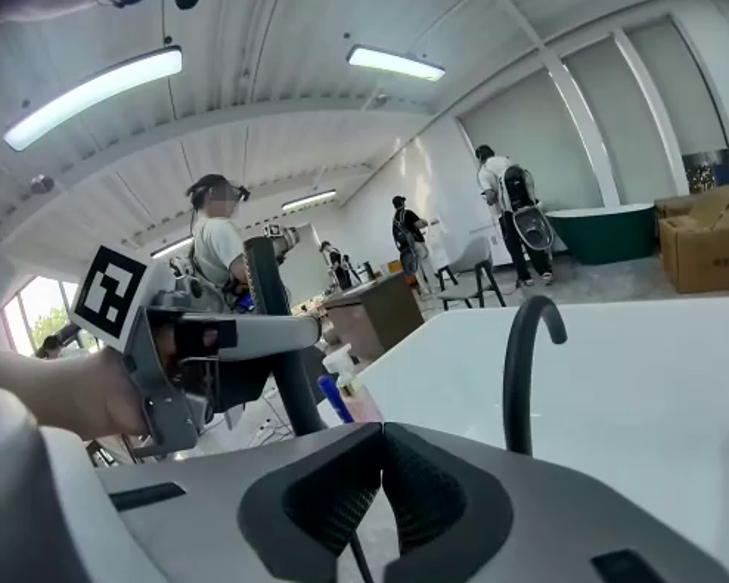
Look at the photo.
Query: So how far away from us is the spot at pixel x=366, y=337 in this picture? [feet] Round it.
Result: I'd say 6 ft.
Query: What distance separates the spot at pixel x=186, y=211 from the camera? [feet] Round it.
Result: It's 11 ft away.
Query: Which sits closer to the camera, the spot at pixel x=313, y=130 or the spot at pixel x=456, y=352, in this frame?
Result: That's the spot at pixel x=456, y=352.
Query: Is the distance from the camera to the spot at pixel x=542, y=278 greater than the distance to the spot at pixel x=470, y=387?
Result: yes
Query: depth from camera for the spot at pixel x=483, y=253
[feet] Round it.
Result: I'd estimate 5 ft.
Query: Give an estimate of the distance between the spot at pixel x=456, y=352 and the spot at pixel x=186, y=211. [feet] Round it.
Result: 15 ft
